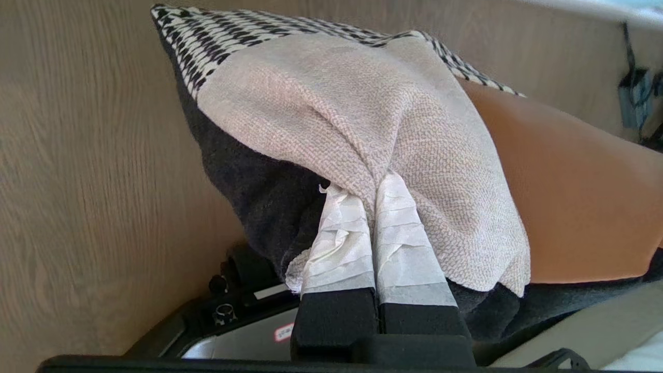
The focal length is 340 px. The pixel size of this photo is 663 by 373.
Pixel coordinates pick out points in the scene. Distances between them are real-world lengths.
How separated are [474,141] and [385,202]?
5.9 centimetres

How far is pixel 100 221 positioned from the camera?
1.704 ft

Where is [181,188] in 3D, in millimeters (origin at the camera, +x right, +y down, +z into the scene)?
(-258, -3, 571)

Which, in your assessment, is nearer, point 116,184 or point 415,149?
point 415,149

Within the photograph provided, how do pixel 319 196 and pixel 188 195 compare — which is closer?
pixel 319 196

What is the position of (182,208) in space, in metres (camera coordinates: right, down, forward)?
(-0.260, 0.031, 0.579)

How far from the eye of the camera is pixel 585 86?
3.526 feet

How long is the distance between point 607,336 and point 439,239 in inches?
71.19

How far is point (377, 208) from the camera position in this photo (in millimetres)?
105

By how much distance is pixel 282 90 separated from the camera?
132 mm

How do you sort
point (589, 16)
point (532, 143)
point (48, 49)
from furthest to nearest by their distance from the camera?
point (589, 16) > point (48, 49) > point (532, 143)

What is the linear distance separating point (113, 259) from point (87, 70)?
29.0 centimetres

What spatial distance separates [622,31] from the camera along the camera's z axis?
1.09 m

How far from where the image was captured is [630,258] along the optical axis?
190 millimetres

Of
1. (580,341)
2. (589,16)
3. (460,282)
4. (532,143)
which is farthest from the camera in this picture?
(580,341)

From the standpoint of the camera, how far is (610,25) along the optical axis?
1.04 m

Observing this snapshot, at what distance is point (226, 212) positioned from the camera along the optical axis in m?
0.62

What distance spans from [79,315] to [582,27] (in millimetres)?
1394

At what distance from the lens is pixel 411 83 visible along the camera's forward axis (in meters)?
0.14

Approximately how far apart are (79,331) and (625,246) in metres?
0.70

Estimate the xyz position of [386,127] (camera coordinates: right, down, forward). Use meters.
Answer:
(0.019, -0.023, 0.123)

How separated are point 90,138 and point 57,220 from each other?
0.13 m
